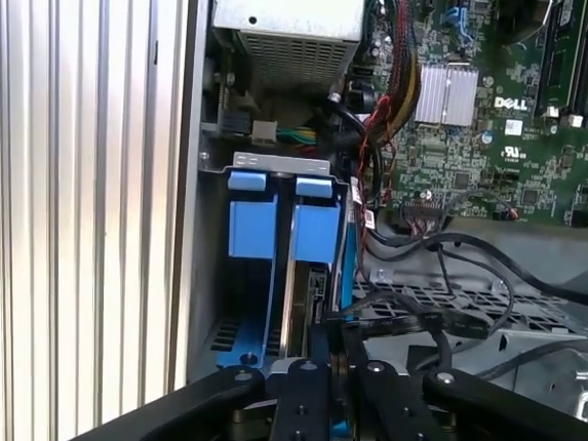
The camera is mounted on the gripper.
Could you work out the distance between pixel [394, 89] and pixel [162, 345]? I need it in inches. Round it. 11
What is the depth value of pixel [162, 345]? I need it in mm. 353
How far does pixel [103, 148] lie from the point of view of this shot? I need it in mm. 332
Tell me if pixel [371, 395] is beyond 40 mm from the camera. Yep.
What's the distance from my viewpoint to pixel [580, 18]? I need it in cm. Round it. 28
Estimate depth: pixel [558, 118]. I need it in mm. 302
